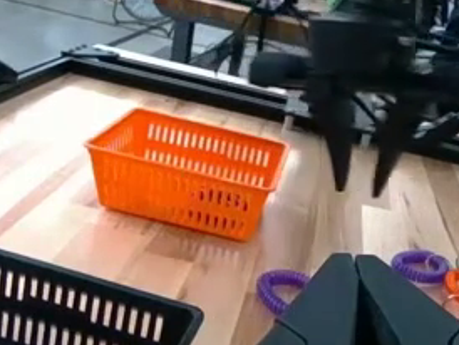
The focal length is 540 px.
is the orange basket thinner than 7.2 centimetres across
no
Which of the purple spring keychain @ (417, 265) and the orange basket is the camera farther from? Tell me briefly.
Looks like the purple spring keychain.
